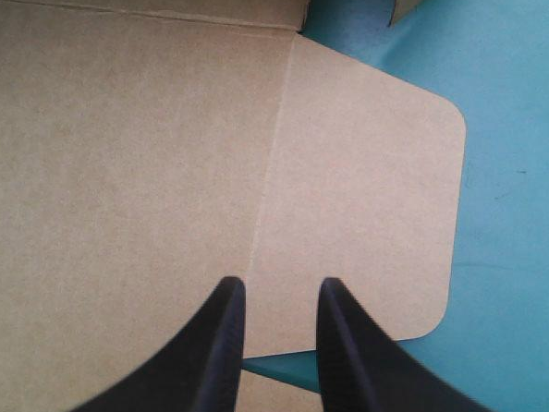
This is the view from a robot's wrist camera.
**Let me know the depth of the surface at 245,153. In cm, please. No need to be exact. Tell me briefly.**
Its depth is about 25 cm.

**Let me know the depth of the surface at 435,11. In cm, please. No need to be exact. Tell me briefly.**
Its depth is about 25 cm.

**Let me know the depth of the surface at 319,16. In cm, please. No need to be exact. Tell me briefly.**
Its depth is about 26 cm.

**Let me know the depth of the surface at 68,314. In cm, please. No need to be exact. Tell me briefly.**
Its depth is about 25 cm.

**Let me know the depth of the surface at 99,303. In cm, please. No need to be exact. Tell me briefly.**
Its depth is about 24 cm.

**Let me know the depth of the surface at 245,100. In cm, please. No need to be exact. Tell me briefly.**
Its depth is about 25 cm.

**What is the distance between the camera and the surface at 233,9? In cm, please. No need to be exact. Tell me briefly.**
I'd say 26 cm.

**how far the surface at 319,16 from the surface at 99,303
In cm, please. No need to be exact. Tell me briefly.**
About 20 cm apart.

